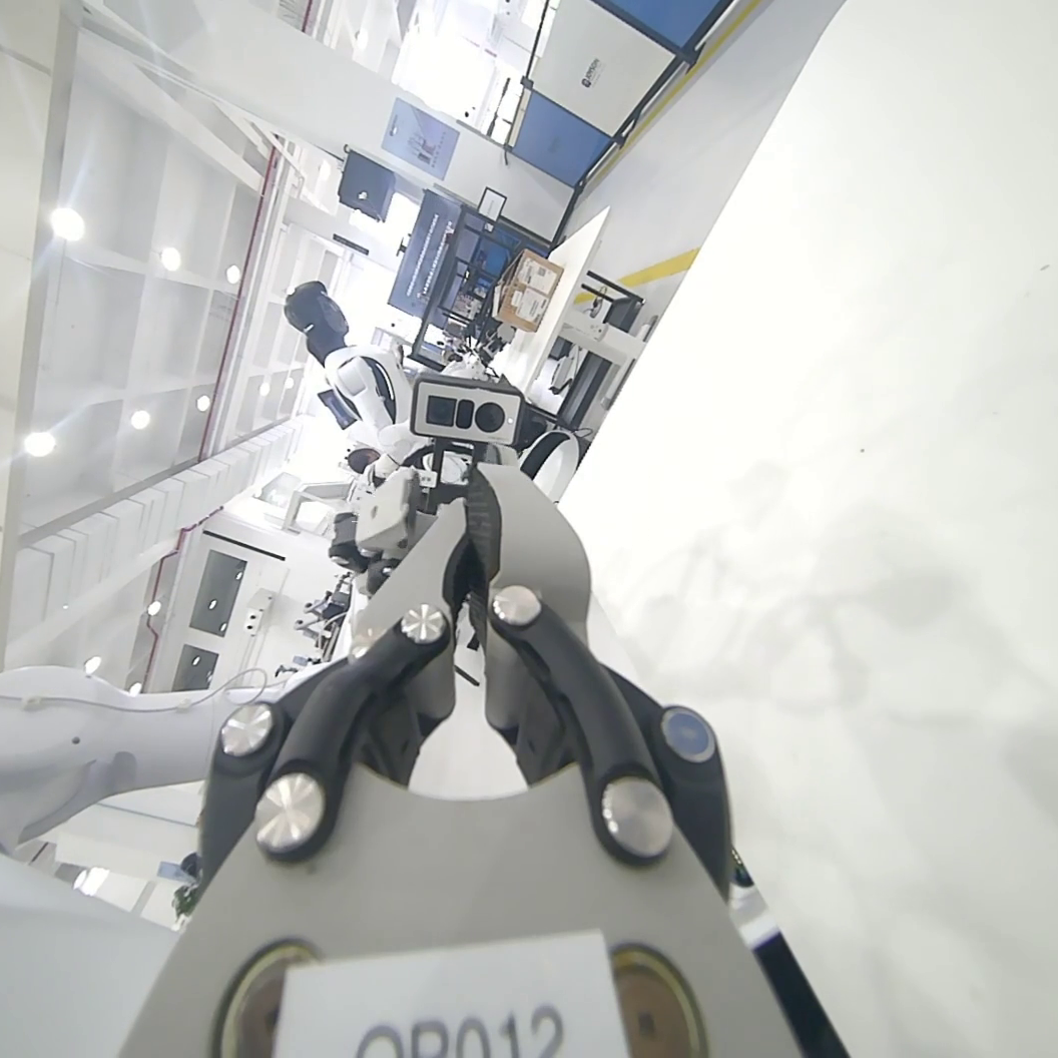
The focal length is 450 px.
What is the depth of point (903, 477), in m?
0.207
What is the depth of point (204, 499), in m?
4.652
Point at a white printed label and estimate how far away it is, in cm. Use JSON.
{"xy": [540, 997], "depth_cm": 4.4}
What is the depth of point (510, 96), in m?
3.964
